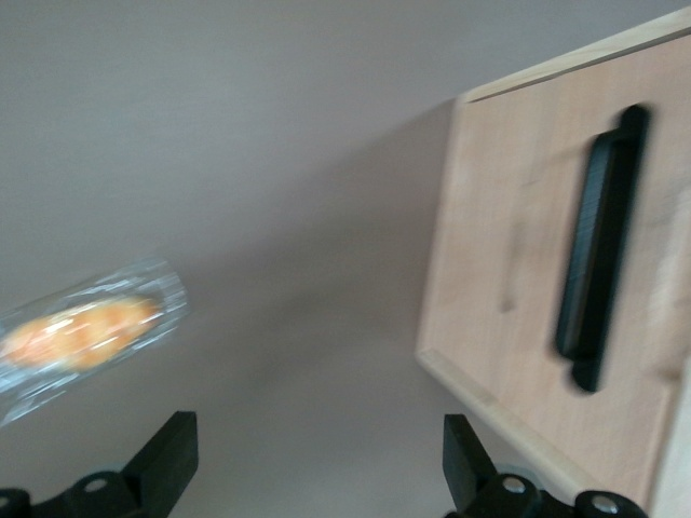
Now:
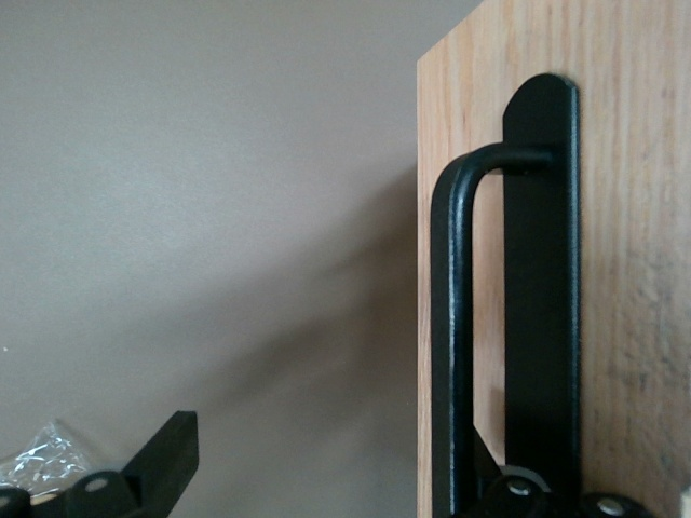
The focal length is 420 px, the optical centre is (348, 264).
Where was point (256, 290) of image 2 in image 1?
[287, 178]
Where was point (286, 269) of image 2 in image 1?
[311, 166]
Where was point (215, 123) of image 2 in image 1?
[275, 47]
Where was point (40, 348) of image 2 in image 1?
[133, 190]
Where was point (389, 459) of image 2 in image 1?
[362, 320]
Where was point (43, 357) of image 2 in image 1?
[134, 197]
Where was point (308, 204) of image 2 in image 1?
[333, 121]
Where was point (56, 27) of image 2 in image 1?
out of view
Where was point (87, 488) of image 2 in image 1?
on the gripper
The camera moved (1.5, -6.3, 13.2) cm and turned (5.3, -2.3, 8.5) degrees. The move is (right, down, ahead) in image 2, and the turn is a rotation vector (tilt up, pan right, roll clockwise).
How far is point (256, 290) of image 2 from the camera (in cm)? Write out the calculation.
Same point in image 1: (287, 178)
Lens distortion: small
Without the rotation = (287, 178) rotated by (-5.3, 2.3, -8.5) degrees = (296, 227)
Disparity in y = 227 - 290 = -63 px
Pixels from centre = 227 - 264 = -37 px
Depth = (focal length * move down - pixels from centre * move ahead) / disparity = (420 * (-6.3) - (-37) * 13.2) / (-63) = (-2646 - (-488.4)) / (-63) = -2157.6 / (-63) = 34.2 cm
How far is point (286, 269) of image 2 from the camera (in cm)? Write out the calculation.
Same point in image 1: (311, 166)
Lens distortion: small
Without the rotation = (311, 166) rotated by (-5.3, 2.3, -8.5) degrees = (317, 211)
Disparity in y = 211 - 269 = -58 px
Pixels from centre = 211 - 264 = -53 px
Depth = (focal length * move down - pixels from centre * move ahead) / disparity = (420 * (-6.3) - (-53) * 13.2) / (-58) = (-2646 - (-699.6)) / (-58) = -1946.4 / (-58) = 33.6 cm
